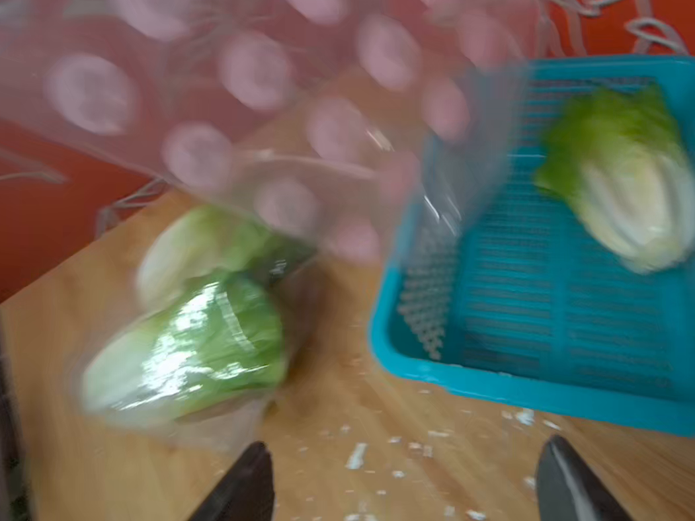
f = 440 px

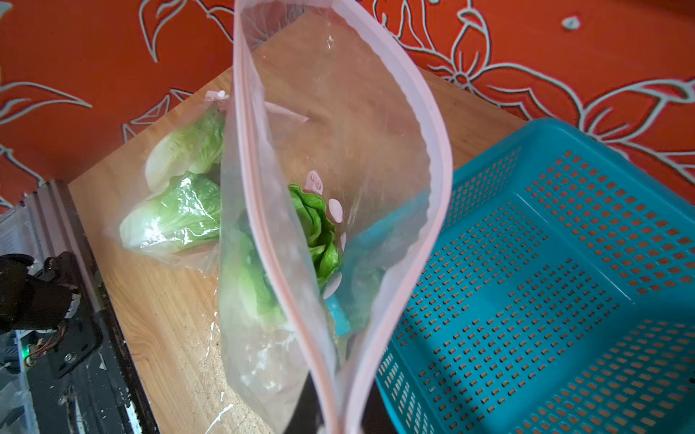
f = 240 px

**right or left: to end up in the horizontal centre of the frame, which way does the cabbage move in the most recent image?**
Right

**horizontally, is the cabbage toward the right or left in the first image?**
Right

